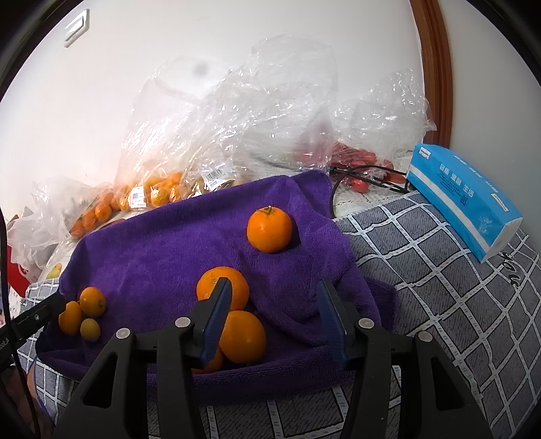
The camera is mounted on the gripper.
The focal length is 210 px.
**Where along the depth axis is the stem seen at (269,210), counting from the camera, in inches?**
Approximately 7.3 inches.

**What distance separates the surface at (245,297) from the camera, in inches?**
Approximately 5.7 inches.

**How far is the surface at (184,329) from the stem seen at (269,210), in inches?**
Approximately 5.3 inches.

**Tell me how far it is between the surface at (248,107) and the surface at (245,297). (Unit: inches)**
Approximately 8.5 inches.

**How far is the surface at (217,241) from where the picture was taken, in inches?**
Approximately 8.5 inches.

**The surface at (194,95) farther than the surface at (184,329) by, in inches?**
Approximately 7.8 inches.

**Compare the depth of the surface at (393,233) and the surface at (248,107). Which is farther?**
The surface at (248,107).

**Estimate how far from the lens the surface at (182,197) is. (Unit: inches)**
Approximately 11.7 inches.

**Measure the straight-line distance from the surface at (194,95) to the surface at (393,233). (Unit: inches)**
Approximately 13.5 inches.

